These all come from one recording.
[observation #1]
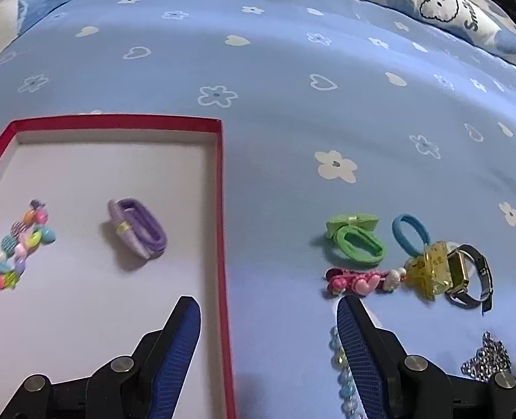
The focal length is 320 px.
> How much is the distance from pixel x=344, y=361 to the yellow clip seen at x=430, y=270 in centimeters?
9.5
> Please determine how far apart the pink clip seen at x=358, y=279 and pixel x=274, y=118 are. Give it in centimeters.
18.9
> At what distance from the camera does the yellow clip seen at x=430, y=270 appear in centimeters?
21.0
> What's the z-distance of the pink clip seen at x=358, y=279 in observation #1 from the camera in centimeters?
20.4
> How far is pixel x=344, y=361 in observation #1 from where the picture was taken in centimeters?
17.9
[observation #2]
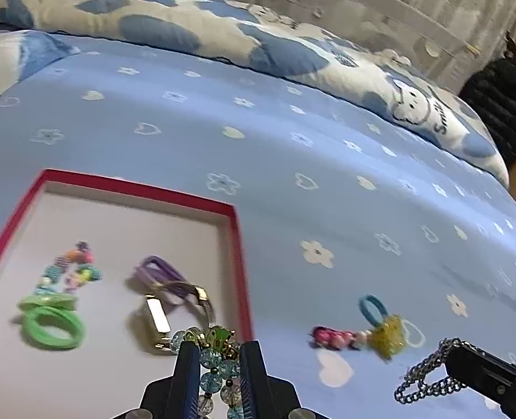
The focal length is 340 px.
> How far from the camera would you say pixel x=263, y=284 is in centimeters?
33.6
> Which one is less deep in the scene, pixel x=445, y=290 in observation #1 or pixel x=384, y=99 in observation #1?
pixel x=445, y=290 in observation #1
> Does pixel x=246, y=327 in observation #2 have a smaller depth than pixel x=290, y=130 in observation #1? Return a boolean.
true
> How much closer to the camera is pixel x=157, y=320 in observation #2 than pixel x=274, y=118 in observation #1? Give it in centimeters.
8.7
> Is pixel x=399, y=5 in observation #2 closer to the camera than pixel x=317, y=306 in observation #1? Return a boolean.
false
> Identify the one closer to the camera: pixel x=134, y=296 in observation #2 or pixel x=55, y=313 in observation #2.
pixel x=55, y=313 in observation #2
